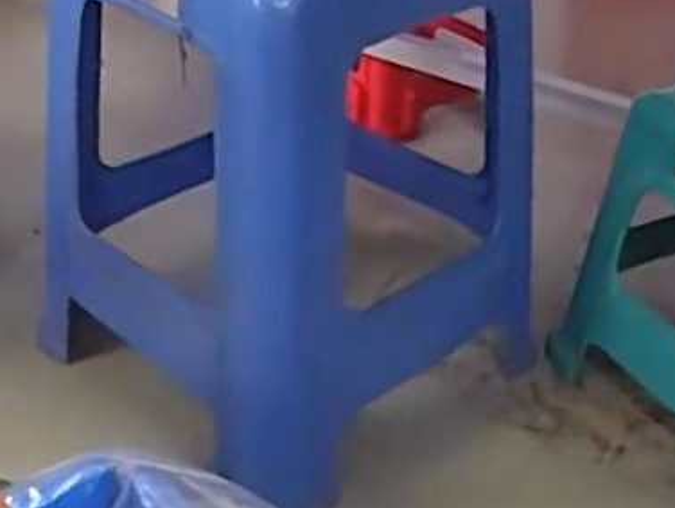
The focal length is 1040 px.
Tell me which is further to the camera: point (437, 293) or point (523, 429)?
point (523, 429)

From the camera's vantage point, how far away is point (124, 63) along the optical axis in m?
1.682

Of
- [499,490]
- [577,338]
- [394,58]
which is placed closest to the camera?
[499,490]

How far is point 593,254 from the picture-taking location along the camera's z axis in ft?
3.051

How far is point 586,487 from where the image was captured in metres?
0.858

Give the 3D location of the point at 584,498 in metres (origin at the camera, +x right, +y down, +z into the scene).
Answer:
(0.195, 0.192, 0.849)

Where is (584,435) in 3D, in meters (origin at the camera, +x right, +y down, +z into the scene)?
(0.210, 0.154, 0.911)

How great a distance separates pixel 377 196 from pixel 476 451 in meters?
0.364

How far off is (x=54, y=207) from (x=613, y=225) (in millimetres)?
479

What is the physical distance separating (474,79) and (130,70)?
0.707m

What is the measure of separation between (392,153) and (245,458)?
0.345 m

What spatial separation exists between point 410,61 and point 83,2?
53.5 centimetres

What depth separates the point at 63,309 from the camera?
95.8 cm

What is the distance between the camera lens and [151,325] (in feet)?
2.810

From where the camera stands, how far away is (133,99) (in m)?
1.700

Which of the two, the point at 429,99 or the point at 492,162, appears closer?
the point at 492,162

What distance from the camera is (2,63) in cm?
218.3

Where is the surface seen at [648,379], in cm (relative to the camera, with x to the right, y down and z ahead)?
(25.7, 10.3, 88.4)

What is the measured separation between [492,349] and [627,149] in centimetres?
25.9

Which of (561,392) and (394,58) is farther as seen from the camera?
(394,58)

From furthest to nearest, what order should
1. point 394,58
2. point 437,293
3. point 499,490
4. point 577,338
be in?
point 394,58 → point 577,338 → point 499,490 → point 437,293

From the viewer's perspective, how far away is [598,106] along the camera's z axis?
3.632 feet

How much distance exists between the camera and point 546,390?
966mm
